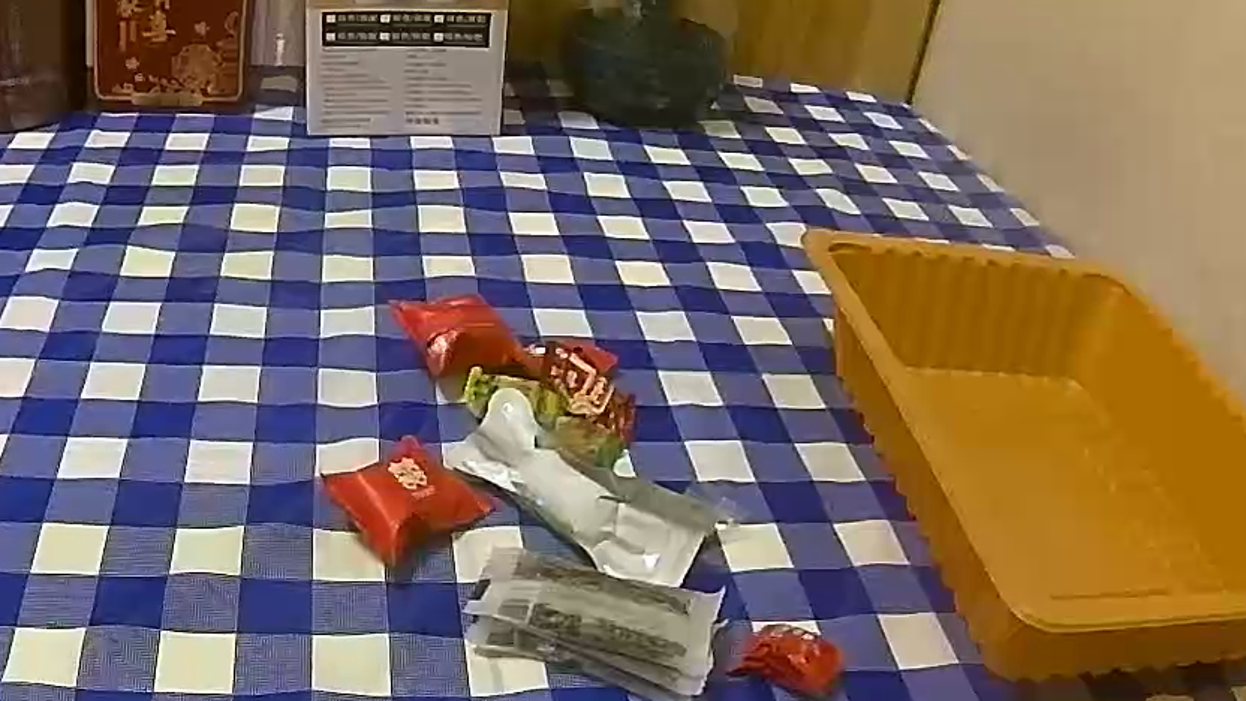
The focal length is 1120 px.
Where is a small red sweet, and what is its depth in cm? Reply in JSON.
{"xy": [791, 659], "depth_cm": 38.4}
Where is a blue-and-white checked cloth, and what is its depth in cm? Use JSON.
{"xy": [102, 462], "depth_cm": 44.9}
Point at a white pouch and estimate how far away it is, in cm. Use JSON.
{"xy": [584, 487], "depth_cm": 43.6}
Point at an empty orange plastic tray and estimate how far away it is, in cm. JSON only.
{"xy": [1090, 462], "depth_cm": 52.9}
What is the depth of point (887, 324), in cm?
55.8
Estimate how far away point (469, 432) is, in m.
0.493
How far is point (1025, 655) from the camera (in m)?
0.389
